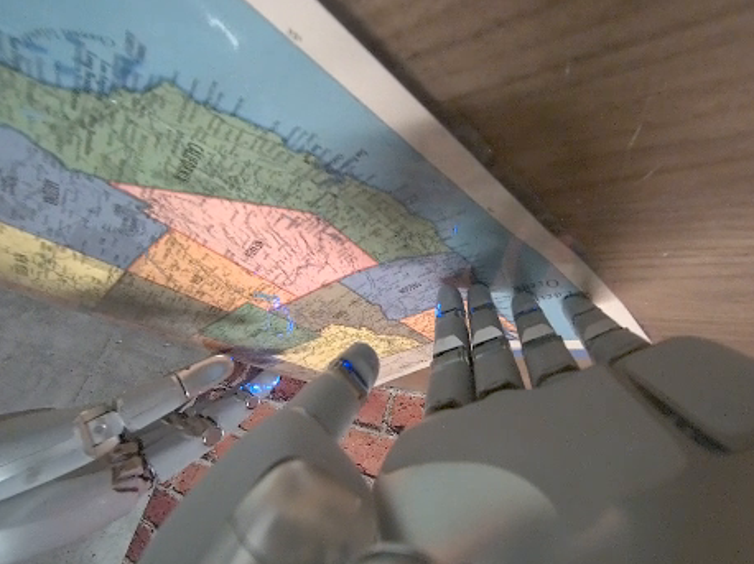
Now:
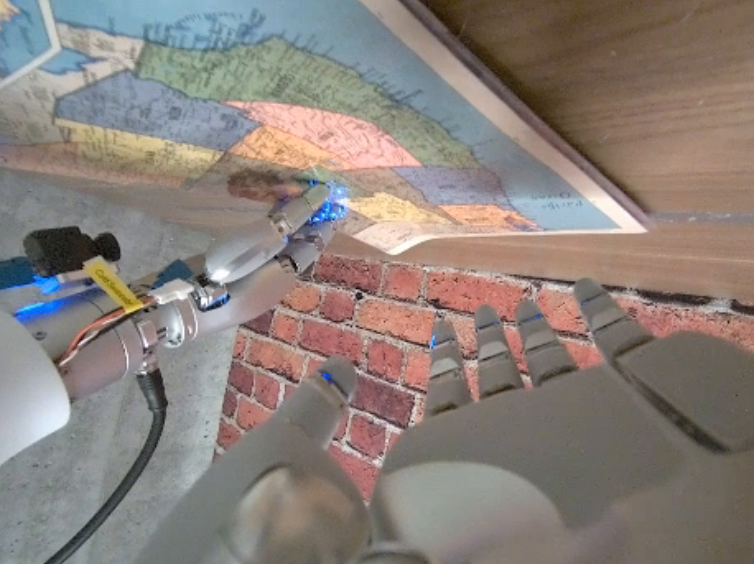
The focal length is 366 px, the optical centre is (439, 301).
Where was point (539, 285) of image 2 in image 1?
hidden
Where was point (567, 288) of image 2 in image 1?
hidden
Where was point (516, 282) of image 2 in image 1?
hidden
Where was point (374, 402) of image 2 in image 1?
out of view
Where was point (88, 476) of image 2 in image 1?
out of view
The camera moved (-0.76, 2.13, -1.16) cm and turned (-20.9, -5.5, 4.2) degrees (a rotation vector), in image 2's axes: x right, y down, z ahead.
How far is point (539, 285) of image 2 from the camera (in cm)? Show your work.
Match in image 1: hidden, so can't triangulate
Estimated depth ≈ 55.4 cm
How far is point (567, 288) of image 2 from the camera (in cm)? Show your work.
Match in image 1: hidden, so can't triangulate
Estimated depth ≈ 53.4 cm
